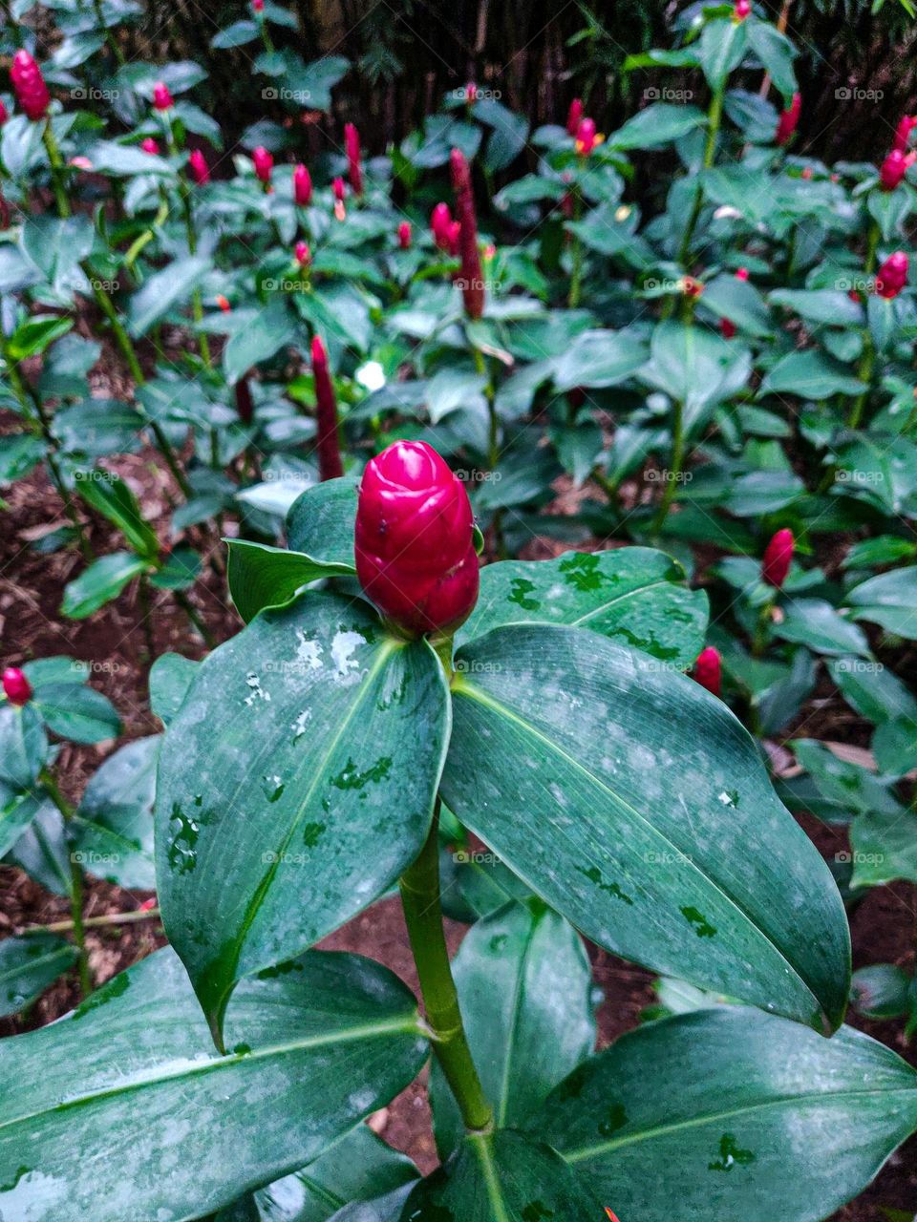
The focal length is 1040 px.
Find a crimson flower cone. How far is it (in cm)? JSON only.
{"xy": [415, 539], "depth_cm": 27.8}
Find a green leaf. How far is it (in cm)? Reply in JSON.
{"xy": [292, 786], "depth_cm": 27.8}
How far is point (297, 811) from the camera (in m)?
0.275
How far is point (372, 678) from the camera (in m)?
0.295
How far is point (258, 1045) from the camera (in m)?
0.369
